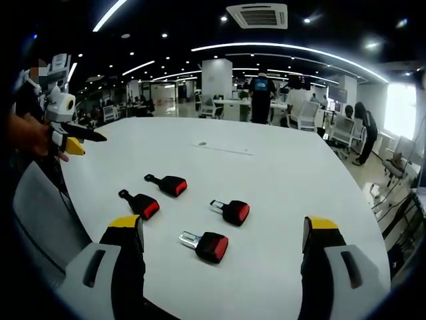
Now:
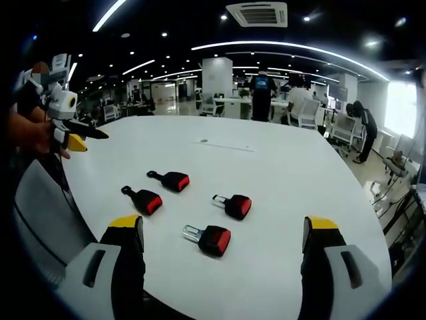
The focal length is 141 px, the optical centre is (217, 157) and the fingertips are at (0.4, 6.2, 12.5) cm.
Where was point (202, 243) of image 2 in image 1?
[199, 249]
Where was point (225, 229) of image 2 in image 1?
[223, 236]
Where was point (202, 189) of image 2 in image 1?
[200, 193]
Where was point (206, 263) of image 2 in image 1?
[203, 269]
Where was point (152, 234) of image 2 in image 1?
[150, 238]
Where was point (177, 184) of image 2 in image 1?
[174, 188]
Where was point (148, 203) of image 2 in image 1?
[145, 207]
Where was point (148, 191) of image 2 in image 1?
[145, 195]
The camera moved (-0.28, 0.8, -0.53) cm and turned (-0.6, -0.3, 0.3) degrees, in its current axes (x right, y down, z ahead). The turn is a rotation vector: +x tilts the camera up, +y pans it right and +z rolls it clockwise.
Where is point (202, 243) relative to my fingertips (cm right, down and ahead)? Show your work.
Match in image 1: (199, 249)
Lens distortion: too large to triangulate
Depth ≈ 21.0 cm
Right of the camera ≈ -2.6 cm
Down from the camera ≈ 14.9 cm
Offset = (right, down, depth) - fingertips = (-2.6, 14.9, 21.0) - (0.4, 6.2, 12.5) = (-3.0, 8.7, 8.5) cm
Between the fingers? no
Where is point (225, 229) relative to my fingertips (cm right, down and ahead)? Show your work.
Match in image 1: (223, 236)
Lens distortion: too large to triangulate
Depth ≈ 23.1 cm
Right of the camera ≈ 1.5 cm
Down from the camera ≈ 13.1 cm
Offset = (right, down, depth) - fingertips = (1.5, 13.1, 23.1) - (0.4, 6.2, 12.5) = (1.1, 6.9, 10.6) cm
Between the fingers? no
